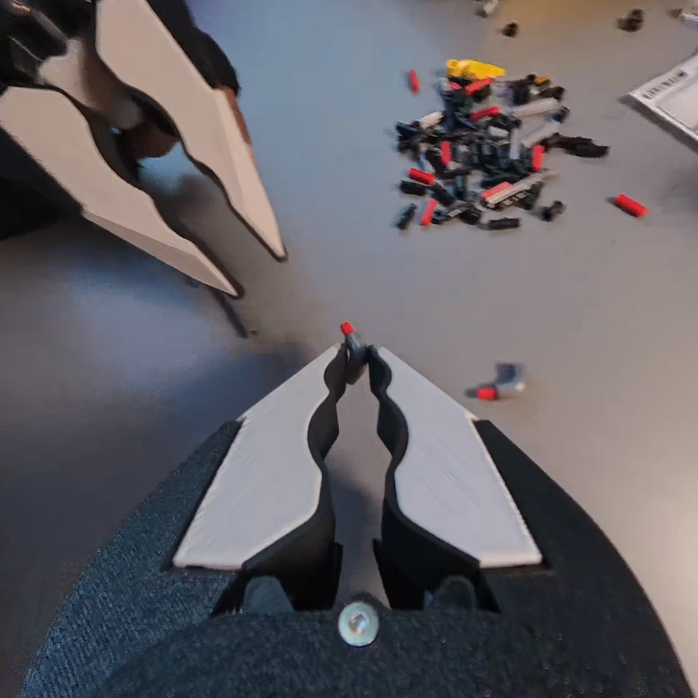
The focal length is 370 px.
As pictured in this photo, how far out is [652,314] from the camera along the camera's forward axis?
16.6 cm

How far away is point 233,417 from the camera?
187mm

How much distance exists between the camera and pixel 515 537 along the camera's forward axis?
0.206 ft

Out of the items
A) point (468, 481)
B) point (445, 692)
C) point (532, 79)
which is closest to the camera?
point (445, 692)

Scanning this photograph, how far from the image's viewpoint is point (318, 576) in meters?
0.15

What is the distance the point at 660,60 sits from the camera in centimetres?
22.5

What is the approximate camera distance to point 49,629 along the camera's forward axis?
6.33 inches

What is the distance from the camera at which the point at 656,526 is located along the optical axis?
13.2 cm

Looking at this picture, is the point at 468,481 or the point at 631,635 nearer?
the point at 631,635

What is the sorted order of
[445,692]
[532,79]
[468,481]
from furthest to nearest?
[532,79] > [468,481] > [445,692]

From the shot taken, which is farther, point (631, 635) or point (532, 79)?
point (532, 79)

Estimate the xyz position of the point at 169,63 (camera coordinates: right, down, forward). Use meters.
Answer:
(-0.065, -0.102, 0.148)

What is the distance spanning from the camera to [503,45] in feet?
0.84

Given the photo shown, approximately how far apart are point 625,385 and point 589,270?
5.9 cm

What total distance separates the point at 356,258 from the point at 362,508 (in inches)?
5.19

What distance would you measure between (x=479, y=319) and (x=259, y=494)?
0.14 m

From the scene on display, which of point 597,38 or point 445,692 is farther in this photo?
point 597,38

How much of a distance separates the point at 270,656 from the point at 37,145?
0.18m

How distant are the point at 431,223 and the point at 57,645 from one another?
21.4 centimetres

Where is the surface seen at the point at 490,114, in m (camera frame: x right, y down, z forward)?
(0.082, -0.133, 0.225)

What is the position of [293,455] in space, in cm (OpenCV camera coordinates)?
(-1.2, 2.5, 8.3)

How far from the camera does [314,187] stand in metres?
0.24

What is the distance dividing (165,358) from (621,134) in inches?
11.01
